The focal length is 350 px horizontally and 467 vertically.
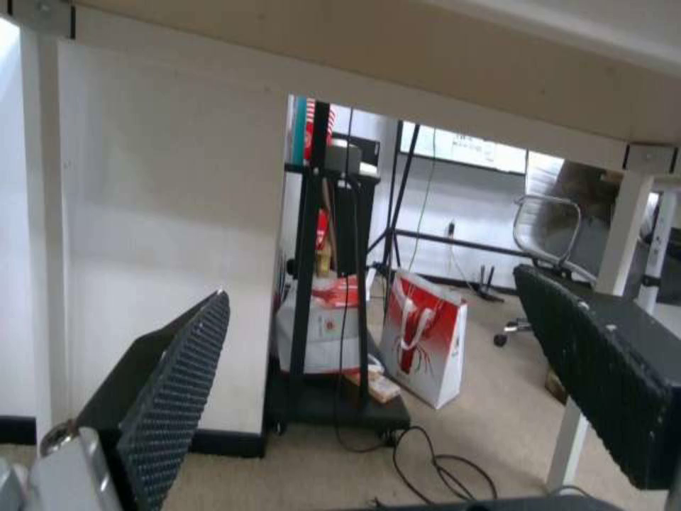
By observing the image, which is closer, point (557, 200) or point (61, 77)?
point (61, 77)

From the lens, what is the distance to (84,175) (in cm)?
71.2

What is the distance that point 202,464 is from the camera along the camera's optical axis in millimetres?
809

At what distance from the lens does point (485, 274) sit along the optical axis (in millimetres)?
3072

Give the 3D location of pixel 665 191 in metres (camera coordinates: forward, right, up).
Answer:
(1.258, 1.206, 0.196)

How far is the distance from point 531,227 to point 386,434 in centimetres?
133.5

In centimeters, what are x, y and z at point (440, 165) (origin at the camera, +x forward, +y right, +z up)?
(287.9, 84.5, 60.3)

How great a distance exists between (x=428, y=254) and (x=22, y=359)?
2682 mm

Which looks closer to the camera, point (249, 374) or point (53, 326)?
point (53, 326)

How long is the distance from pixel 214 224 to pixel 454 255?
2.60 metres

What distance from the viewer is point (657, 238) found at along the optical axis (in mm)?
1284

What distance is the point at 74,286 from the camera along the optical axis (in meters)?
0.74

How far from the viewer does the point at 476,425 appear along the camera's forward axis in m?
1.17

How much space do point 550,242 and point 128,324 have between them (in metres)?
1.85

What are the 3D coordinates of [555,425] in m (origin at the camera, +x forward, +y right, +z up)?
(1.262, 0.800, -0.454)

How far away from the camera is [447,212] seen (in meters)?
2.97

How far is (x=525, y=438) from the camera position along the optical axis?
115.0 centimetres

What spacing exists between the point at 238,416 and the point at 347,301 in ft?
1.28

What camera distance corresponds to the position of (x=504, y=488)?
0.92 m

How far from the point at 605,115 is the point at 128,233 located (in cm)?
92.3

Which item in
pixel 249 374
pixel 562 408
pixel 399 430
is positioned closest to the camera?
pixel 249 374

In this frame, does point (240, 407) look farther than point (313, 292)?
No

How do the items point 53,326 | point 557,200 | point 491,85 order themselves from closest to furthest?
point 491,85
point 53,326
point 557,200
